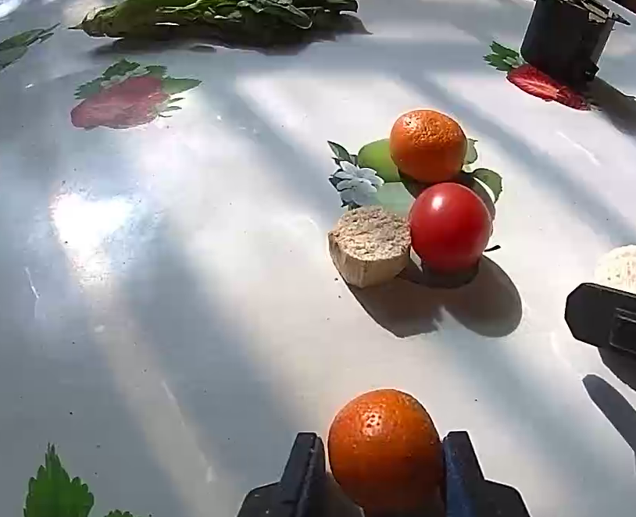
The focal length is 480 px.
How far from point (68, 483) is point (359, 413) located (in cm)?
8.8

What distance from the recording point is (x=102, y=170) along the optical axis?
0.665 feet

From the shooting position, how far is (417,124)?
0.190m

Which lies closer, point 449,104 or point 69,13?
point 449,104

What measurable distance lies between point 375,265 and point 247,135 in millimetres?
104

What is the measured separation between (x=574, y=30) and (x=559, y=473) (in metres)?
0.284

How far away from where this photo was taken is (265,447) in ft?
0.414

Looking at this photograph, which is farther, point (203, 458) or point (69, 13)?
point (69, 13)

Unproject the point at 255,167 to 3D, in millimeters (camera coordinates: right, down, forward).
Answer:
(-27, -39, 204)

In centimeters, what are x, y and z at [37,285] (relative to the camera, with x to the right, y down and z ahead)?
(-10.8, 0.7, 16.1)

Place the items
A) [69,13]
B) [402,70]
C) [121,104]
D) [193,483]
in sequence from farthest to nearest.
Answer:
[69,13] > [402,70] > [121,104] > [193,483]

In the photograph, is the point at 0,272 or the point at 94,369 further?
the point at 0,272

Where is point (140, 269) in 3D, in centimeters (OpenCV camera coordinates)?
(-6.4, 0.3, 16.6)

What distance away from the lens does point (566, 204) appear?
0.201 metres

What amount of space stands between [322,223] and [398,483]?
106 millimetres

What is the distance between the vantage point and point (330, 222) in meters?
0.183

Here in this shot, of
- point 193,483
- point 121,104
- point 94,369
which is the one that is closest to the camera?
point 193,483

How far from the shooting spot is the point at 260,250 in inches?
6.81

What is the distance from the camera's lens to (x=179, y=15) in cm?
29.0

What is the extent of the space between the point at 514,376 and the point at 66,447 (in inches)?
5.64

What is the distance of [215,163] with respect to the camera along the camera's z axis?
205mm

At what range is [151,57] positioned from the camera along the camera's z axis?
0.281 metres
